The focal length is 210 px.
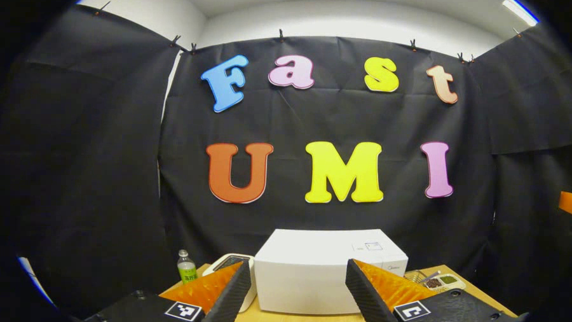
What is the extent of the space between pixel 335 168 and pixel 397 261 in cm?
53.7

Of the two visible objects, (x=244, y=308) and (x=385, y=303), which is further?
(x=244, y=308)

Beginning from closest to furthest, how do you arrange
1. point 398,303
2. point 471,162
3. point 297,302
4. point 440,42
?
point 398,303
point 297,302
point 471,162
point 440,42

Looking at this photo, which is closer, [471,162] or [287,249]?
[287,249]

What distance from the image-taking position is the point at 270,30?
104.3 cm

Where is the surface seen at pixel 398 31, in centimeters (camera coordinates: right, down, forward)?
(70.6, -99.7, 92.8)

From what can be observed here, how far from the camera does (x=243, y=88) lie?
96.1 cm

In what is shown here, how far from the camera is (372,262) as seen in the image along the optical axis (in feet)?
1.32

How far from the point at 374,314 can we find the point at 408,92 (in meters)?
1.11

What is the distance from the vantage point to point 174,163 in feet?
3.03

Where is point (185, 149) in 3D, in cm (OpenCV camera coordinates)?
(-50.4, -6.9, 93.4)

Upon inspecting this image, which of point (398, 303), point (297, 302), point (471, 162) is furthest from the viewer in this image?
point (471, 162)

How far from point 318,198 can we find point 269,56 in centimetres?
87.0

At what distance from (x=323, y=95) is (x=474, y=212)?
1083 mm

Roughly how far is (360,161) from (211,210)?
2.387ft

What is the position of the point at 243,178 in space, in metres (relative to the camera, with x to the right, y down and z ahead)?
(-0.190, 0.087, 0.894)

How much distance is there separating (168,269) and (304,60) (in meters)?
1.46

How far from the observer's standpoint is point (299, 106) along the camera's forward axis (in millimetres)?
931

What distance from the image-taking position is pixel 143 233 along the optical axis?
745mm

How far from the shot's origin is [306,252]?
495 millimetres

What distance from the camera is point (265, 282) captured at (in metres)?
0.44

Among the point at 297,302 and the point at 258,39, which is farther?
the point at 258,39

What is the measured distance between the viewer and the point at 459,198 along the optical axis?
73.8cm
